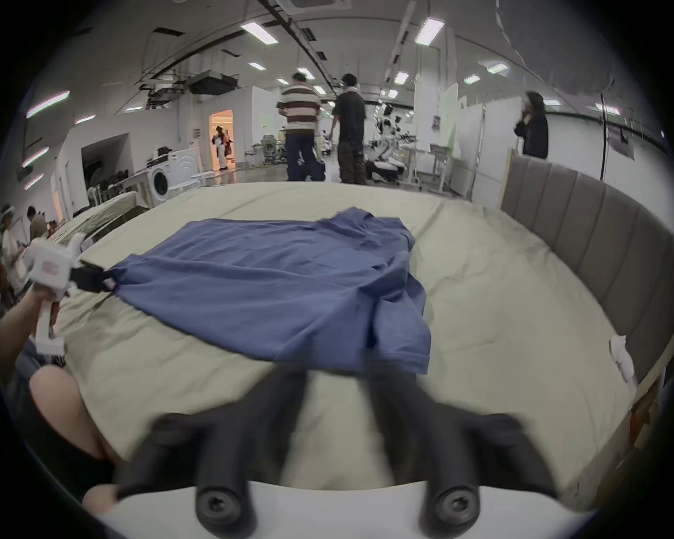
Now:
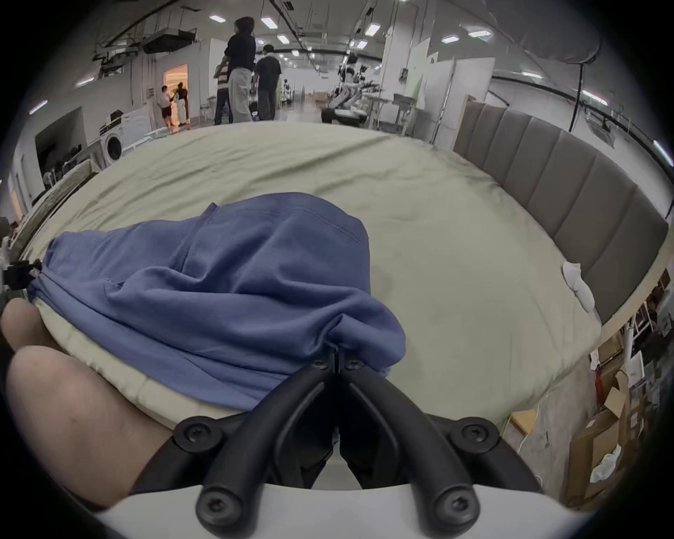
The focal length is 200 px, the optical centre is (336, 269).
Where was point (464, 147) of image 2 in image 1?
[512, 206]
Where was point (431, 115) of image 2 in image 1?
[467, 164]
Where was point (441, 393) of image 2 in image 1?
out of view
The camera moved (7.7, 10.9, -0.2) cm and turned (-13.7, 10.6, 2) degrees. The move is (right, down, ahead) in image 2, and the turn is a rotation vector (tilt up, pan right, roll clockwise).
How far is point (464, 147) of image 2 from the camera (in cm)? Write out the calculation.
Match in image 1: (512, 206)
Lens distortion: too large to triangulate
Depth by eye ≈ 78.8 cm
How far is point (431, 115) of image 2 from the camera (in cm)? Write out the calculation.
Match in image 1: (467, 164)
Lens distortion: too large to triangulate
Depth by eye ≈ 259.7 cm
